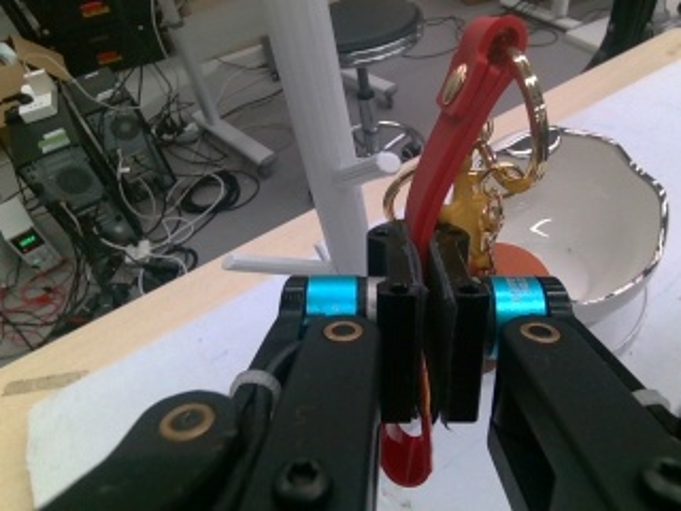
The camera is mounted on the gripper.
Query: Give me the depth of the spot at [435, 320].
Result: 8.9 cm
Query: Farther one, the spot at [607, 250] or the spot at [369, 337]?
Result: the spot at [607, 250]
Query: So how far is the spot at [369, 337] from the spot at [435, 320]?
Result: 2.1 cm
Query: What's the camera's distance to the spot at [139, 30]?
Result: 232.6 cm
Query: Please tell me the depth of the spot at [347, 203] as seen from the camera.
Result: 18.2 cm
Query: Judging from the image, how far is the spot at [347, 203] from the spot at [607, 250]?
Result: 22.8 cm
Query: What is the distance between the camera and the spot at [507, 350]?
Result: 7.1 cm
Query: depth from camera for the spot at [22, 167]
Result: 123.6 cm
